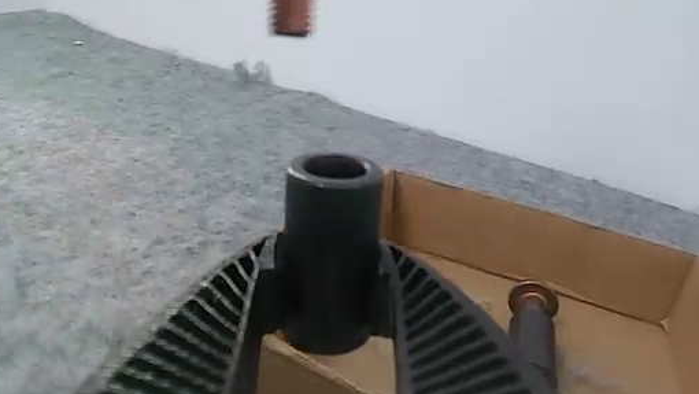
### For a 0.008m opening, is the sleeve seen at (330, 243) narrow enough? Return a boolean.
False

